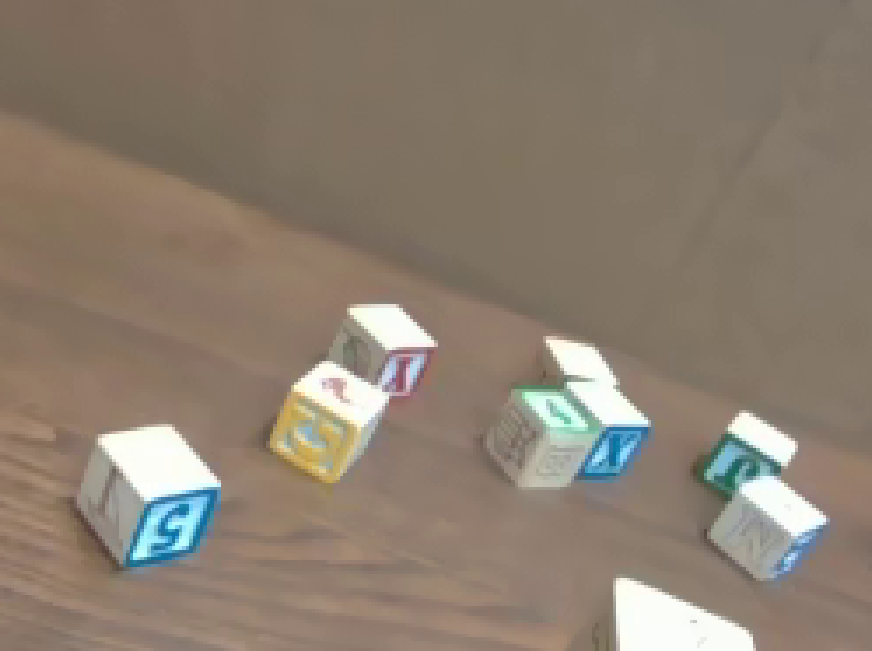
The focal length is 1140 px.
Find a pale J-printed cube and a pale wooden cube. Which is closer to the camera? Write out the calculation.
Pale J-printed cube: pixel (148, 495), depth ≈ 33.8 cm
Pale wooden cube: pixel (772, 526), depth ≈ 47.1 cm
Depths: 33.8 < 47.1
Closer: pale J-printed cube
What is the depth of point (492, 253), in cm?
63.4
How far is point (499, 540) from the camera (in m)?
0.439
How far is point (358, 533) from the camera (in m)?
0.412
